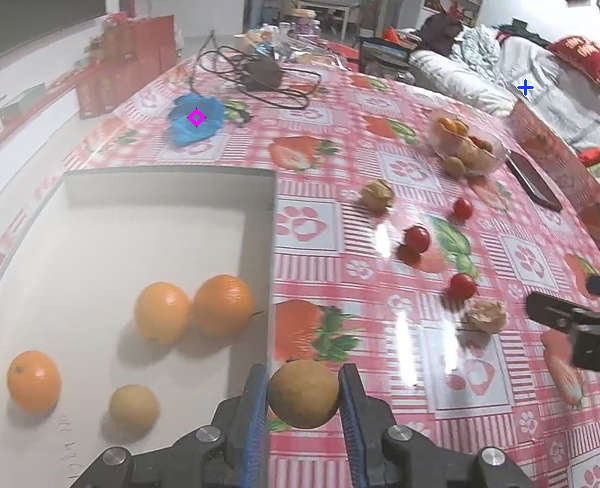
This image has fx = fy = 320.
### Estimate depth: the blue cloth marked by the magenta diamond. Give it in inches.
14.9 inches

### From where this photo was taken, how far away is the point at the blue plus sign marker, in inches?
61.6 inches

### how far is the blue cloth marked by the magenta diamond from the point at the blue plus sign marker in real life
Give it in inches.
89.0 inches

